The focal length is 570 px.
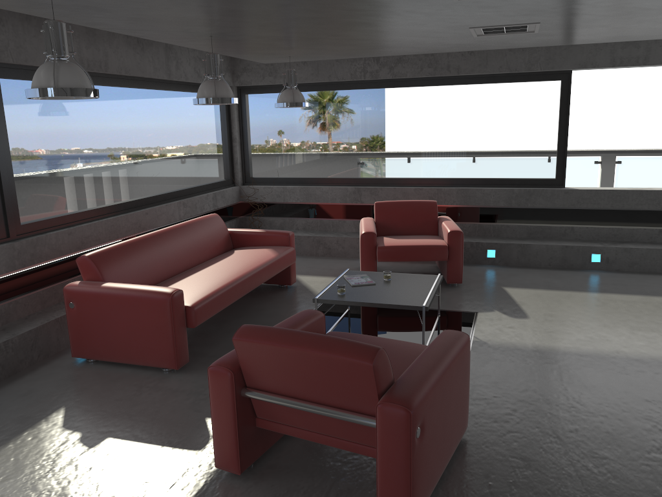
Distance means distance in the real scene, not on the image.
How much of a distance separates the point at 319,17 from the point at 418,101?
161 inches

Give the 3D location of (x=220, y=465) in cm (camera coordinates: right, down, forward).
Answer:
(-61, 120, 317)

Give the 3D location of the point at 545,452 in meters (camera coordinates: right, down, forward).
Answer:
(1.25, 1.18, 3.33)

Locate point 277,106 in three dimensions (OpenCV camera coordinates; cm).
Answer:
(-62, -162, 656)

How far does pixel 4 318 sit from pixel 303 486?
10.6 feet

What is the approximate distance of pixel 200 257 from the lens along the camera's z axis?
612 cm

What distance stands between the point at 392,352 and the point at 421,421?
89 cm

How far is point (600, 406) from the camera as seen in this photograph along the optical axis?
3840mm

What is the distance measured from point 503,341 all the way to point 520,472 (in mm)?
1941

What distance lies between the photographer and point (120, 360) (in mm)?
4629

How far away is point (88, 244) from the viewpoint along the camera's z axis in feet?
18.9

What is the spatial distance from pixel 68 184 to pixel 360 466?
13.6ft

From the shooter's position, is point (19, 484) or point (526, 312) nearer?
point (19, 484)

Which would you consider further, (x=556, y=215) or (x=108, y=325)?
(x=556, y=215)

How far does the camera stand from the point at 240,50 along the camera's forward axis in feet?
19.2

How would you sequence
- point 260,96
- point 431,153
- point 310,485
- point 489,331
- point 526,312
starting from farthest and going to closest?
point 260,96 > point 431,153 > point 526,312 > point 489,331 > point 310,485

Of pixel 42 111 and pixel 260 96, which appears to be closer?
pixel 42 111

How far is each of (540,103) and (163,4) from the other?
18.0ft

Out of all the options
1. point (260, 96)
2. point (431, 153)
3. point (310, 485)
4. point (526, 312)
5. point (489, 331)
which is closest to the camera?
point (310, 485)

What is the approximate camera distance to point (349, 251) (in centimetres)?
816

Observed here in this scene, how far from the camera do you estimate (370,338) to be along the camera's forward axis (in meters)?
3.75

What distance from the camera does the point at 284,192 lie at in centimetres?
869

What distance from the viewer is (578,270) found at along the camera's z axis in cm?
721
